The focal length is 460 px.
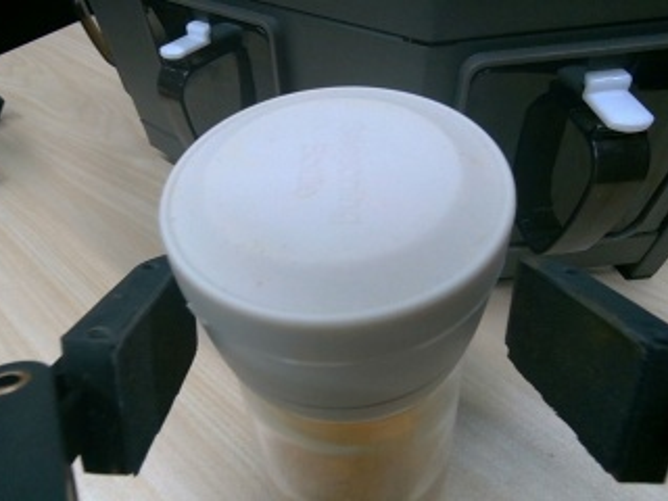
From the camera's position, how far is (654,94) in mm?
154

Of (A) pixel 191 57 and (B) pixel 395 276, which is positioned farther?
(A) pixel 191 57

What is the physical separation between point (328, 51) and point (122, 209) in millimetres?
187

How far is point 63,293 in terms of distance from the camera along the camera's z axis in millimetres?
241

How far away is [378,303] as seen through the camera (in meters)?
0.075

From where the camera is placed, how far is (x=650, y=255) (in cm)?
21.2

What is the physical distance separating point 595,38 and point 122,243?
247mm

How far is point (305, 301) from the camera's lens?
0.075 meters

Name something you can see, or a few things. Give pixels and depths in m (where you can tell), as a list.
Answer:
- clear jar (343, 314)
- white lid (339, 197): 0.090 m

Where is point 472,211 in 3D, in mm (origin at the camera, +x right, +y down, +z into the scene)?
(24, -7, 79)

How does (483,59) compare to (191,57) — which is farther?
(191,57)

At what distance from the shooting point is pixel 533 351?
0.307ft

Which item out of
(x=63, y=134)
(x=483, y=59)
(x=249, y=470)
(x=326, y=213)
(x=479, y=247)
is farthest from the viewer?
(x=63, y=134)

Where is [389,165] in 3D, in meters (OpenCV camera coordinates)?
(0.011, -0.018, 0.095)

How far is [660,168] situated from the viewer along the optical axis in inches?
7.00

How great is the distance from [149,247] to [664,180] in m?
0.251

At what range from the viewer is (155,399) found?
7.6 centimetres

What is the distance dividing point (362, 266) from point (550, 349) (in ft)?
0.135
